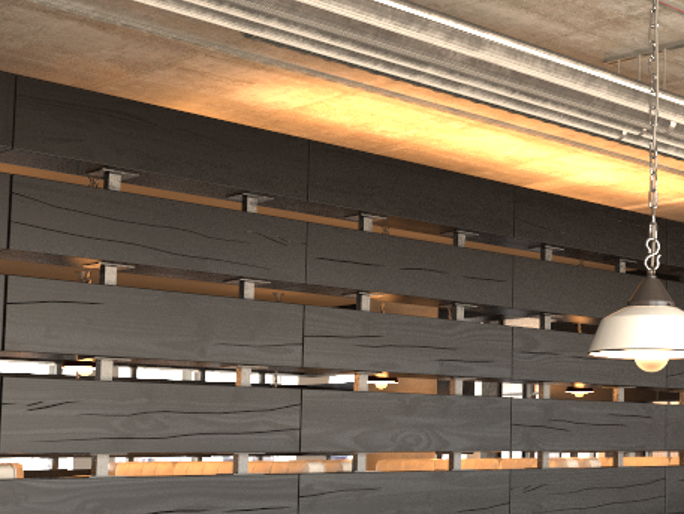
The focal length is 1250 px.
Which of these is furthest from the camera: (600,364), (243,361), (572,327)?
(572,327)

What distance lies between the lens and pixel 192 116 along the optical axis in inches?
240

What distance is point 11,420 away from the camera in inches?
219

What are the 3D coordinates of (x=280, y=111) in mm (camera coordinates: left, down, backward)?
(283, -762, -7369)

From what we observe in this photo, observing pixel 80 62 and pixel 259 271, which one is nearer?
pixel 259 271

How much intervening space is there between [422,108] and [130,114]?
1632 mm

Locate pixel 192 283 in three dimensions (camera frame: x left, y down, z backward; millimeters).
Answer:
(1114, 236, -11506)

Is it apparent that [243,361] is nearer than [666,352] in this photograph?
No

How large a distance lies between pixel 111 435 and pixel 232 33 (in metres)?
1.78

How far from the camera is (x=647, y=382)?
7483 mm

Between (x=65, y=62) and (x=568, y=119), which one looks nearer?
(x=568, y=119)

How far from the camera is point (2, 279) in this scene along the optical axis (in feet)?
18.4

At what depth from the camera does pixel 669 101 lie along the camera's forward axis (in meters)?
5.23

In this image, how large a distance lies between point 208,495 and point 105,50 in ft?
6.80

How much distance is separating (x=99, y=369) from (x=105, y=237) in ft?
1.78

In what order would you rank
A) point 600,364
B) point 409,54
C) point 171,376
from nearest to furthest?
point 409,54 → point 600,364 → point 171,376

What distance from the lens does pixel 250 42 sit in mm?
6221

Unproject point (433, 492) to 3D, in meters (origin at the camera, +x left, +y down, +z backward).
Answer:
(-0.41, 1.17, -6.55)

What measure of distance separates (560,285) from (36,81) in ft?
9.01

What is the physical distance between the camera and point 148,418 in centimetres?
584

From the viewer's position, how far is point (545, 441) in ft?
22.9

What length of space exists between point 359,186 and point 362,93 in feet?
1.95

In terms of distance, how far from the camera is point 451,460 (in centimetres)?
681
